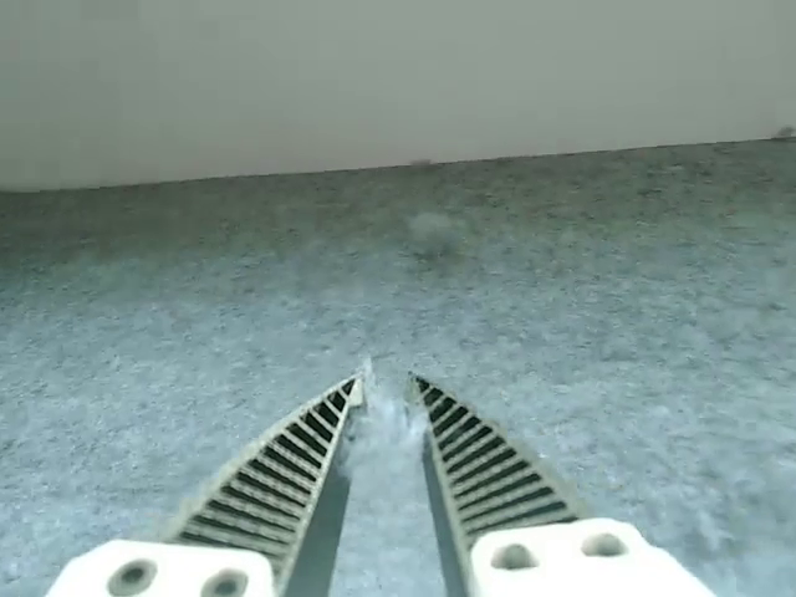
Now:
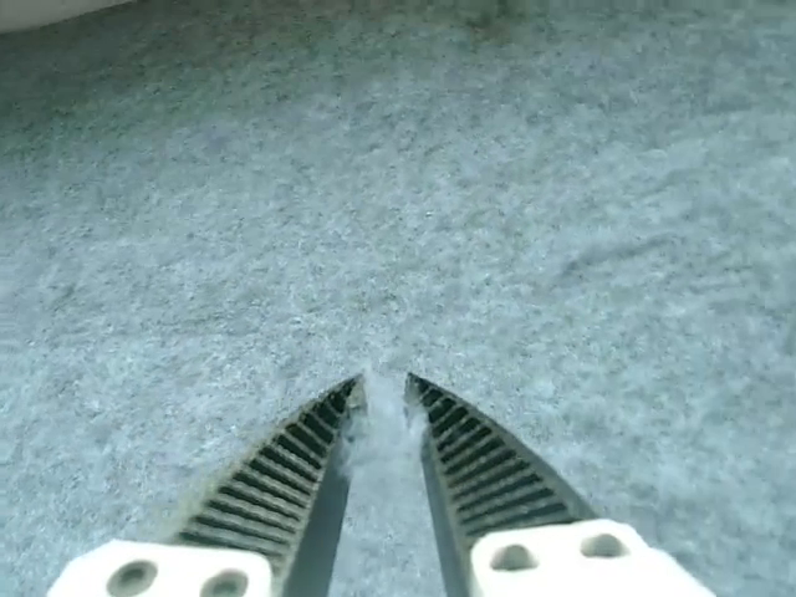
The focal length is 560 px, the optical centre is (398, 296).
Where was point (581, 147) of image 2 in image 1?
[502, 375]
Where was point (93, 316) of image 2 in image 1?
[18, 478]
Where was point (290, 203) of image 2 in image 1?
[241, 389]
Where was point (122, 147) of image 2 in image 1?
[88, 314]
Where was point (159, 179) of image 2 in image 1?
[118, 349]
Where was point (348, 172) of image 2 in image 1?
[300, 367]
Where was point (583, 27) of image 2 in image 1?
[509, 277]
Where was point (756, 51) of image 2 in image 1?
[643, 317]
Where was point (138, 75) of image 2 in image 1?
[120, 251]
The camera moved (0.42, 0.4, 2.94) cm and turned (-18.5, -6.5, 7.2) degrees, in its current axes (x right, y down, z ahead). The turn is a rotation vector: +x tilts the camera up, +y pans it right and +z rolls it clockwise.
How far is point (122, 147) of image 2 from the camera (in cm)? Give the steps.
Match in image 1: (88, 314)
Lens distortion: small
Without the rotation = (88, 314) rotated by (18.5, 6.5, -7.2) degrees = (152, 168)
Parallax in x = 152 - 122 = 30 px
Pixels from centre = 152 - 398 = -246 px
Depth = (focal length * move right - pixels from centre * move ahead) / parallax = (560 * 0.42 - (-246) * 2.94) / 30 = (235.2 - (-723.24)) / 30 = 958.44 / 30 = 31.9 cm
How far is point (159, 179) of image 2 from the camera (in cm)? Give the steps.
Match in image 1: (118, 349)
Lens distortion: small
Without the rotation = (118, 349) rotated by (18.5, 6.5, -7.2) degrees = (188, 198)
Parallax in x = 188 - 159 = 29 px
Pixels from centre = 188 - 398 = -210 px
Depth = (focal length * move right - pixels from centre * move ahead) / parallax = (560 * 0.42 - (-210) * 2.94) / 29 = (235.2 - (-617.4)) / 29 = 852.6 / 29 = 29.4 cm
